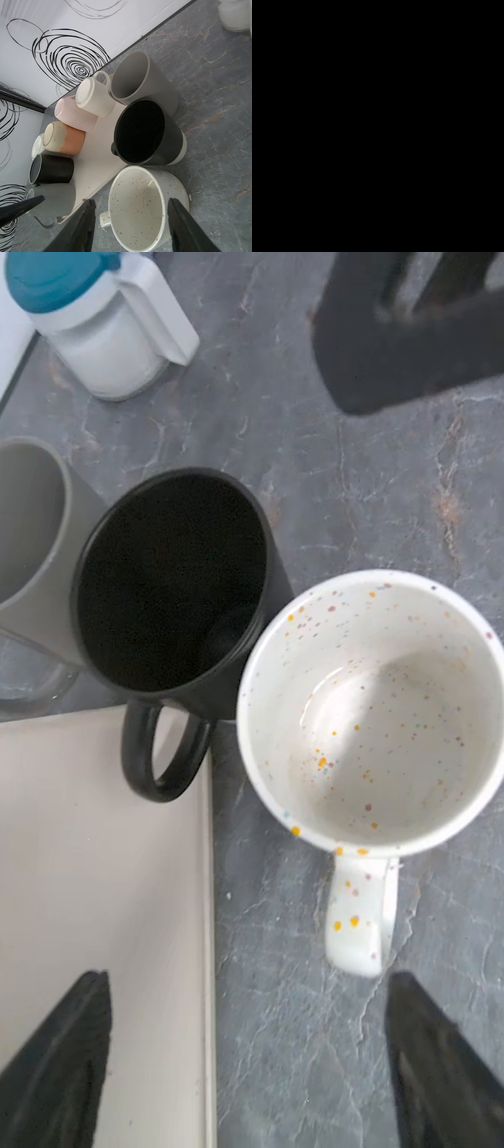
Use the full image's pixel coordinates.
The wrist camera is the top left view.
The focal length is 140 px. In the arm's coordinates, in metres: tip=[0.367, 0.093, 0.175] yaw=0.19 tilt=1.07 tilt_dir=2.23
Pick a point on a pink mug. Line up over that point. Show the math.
Pink mug: pixel (74, 116)
Going straight down, the gripper lands at: (200, 199)
Offset right in the image ≈ -0.274 m
Offset up in the image ≈ 0.194 m
Image right, in the arm's axes = (cos(yaw), sin(yaw)) = (cos(0.19), sin(0.19)) = (0.982, 0.189)
Image up, in the arm's axes = (-sin(yaw), cos(yaw)) = (-0.189, 0.982)
Move = offset right × image right + offset up × image up = -0.274 × (0.982, 0.189) + 0.194 × (-0.189, 0.982) = (-0.306, 0.139) m
Goal = tip + move = (0.367, 0.093) + (-0.306, 0.139) = (0.061, 0.232) m
Length of the move = √((-0.306)² + 0.139²) = 0.336 m
Lined up before the move (within 0.02 m)? 0.336 ≥ 0.02, so no
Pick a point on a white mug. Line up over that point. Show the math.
White mug: pixel (95, 96)
Going straight down, the gripper lands at: (200, 199)
Offset right in the image ≈ -0.187 m
Offset up in the image ≈ 0.218 m
Image right, in the arm's axes = (cos(yaw), sin(yaw)) = (cos(0.19), sin(0.19)) = (0.982, 0.189)
Image up, in the arm's axes = (-sin(yaw), cos(yaw)) = (-0.189, 0.982)
Move = offset right × image right + offset up × image up = -0.187 × (0.982, 0.189) + 0.218 × (-0.189, 0.982) = (-0.225, 0.179) m
Goal = tip + move = (0.367, 0.093) + (-0.225, 0.179) = (0.142, 0.272) m
Length of the move = √((-0.225)² + 0.179²) = 0.288 m
Lined up before the move (within 0.02 m)? 0.288 ≥ 0.02, so no
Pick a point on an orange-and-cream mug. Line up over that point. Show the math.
Orange-and-cream mug: pixel (63, 140)
Going straight down, the gripper lands at: (200, 199)
Offset right in the image ≈ -0.328 m
Offset up in the image ≈ 0.141 m
Image right, in the arm's axes = (cos(yaw), sin(yaw)) = (cos(0.19), sin(0.19)) = (0.982, 0.189)
Image up, in the arm's axes = (-sin(yaw), cos(yaw)) = (-0.189, 0.982)
Move = offset right × image right + offset up × image up = -0.328 × (0.982, 0.189) + 0.141 × (-0.189, 0.982) = (-0.349, 0.076) m
Goal = tip + move = (0.367, 0.093) + (-0.349, 0.076) = (0.018, 0.169) m
Length of the move = √((-0.349)² + 0.076²) = 0.357 m
Lined up before the move (within 0.02 m)? 0.357 ≥ 0.02, so no
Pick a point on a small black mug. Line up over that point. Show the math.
Small black mug: pixel (52, 170)
Going straight down, the gripper lands at: (200, 199)
Offset right in the image ≈ -0.366 m
Offset up in the image ≈ 0.065 m
Image right, in the arm's axes = (cos(yaw), sin(yaw)) = (cos(0.19), sin(0.19)) = (0.982, 0.189)
Image up, in the arm's axes = (-sin(yaw), cos(yaw)) = (-0.189, 0.982)
Move = offset right × image right + offset up × image up = -0.366 × (0.982, 0.189) + 0.065 × (-0.189, 0.982) = (-0.372, -0.005) m
Goal = tip + move = (0.367, 0.093) + (-0.372, -0.005) = (-0.005, 0.088) m
Length of the move = √((-0.372)² + (-0.005)²) = 0.372 m
Lined up before the move (within 0.02 m)? 0.372 ≥ 0.02, so no
